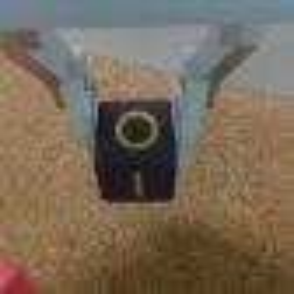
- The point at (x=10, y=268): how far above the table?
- 4 centimeters.
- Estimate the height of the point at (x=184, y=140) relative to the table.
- 9 centimeters.
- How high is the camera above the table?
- 21 centimeters.
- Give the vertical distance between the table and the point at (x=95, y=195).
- 0 centimeters.
